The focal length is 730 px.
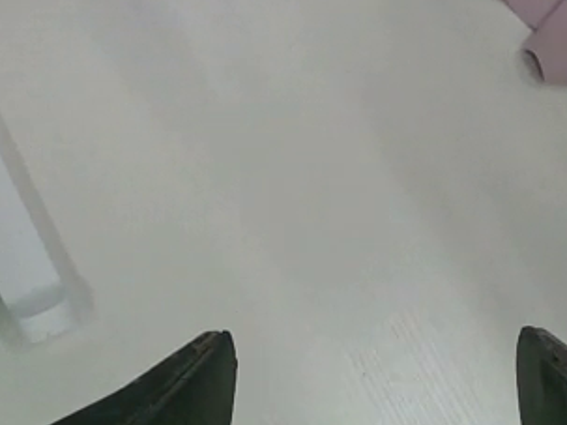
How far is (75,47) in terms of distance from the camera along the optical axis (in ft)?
1.460

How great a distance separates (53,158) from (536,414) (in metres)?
0.347

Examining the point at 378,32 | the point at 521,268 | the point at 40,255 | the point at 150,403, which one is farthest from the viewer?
the point at 378,32

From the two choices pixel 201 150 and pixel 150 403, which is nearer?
pixel 150 403

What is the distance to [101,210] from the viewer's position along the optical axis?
41.5 centimetres

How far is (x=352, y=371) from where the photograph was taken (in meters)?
0.408

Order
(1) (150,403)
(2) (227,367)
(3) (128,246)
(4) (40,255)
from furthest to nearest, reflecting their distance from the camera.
(3) (128,246) > (4) (40,255) > (2) (227,367) > (1) (150,403)

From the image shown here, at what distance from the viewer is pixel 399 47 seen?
1.588ft

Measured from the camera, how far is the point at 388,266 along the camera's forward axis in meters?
0.432

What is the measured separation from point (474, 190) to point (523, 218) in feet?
0.121

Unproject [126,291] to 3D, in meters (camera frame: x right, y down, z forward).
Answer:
(-0.083, 0.043, 0.403)

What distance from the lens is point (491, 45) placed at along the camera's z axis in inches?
19.61

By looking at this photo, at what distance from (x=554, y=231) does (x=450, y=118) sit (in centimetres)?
10.0

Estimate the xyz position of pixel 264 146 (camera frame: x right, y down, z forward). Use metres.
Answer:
(-0.010, -0.039, 0.444)

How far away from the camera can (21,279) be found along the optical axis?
1.238 ft

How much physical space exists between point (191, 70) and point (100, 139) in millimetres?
70

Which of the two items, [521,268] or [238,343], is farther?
[521,268]

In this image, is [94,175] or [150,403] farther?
[94,175]

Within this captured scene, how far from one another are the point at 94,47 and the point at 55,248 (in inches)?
4.86

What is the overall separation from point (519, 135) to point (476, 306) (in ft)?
0.408

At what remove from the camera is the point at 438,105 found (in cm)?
47.5

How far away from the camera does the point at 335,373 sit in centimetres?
40.6

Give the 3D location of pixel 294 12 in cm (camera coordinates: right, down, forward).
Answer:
(0.8, -12.8, 47.9)
